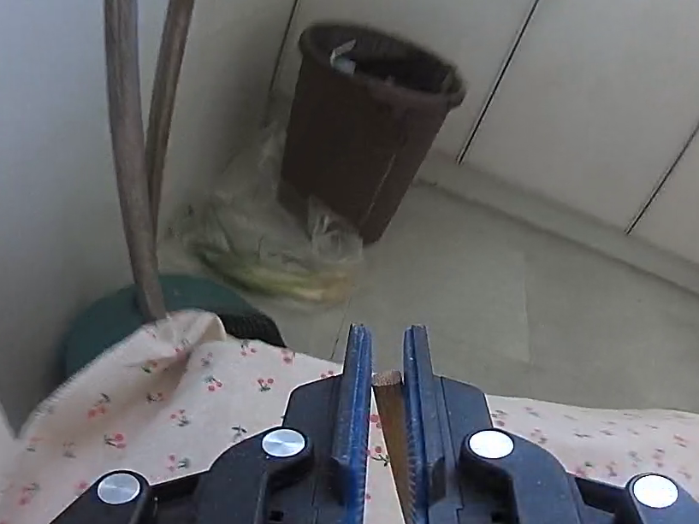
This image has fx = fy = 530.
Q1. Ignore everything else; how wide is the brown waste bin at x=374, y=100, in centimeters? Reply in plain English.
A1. For the brown waste bin at x=374, y=100, the width is 20.9cm.

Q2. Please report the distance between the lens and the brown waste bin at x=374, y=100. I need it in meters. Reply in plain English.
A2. The depth of the brown waste bin at x=374, y=100 is 0.683m.

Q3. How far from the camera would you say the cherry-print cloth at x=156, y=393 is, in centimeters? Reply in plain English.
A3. The estimated depth of the cherry-print cloth at x=156, y=393 from the camera is 29.4cm.

